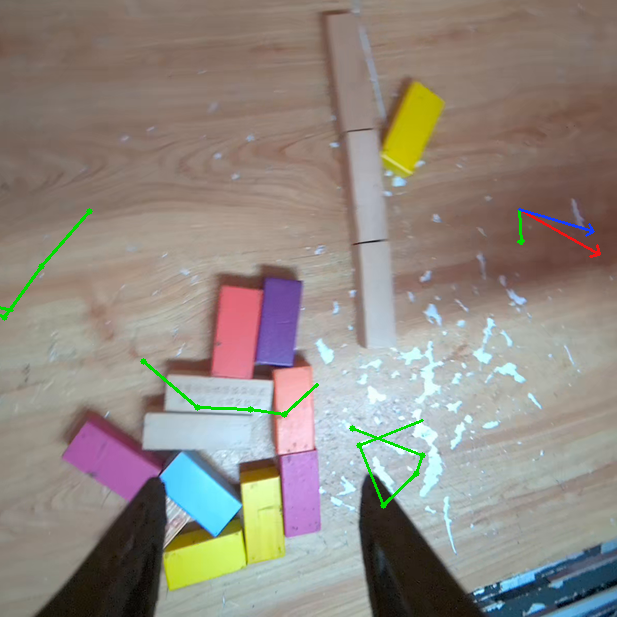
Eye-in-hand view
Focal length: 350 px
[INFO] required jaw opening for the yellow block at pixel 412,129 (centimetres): 3
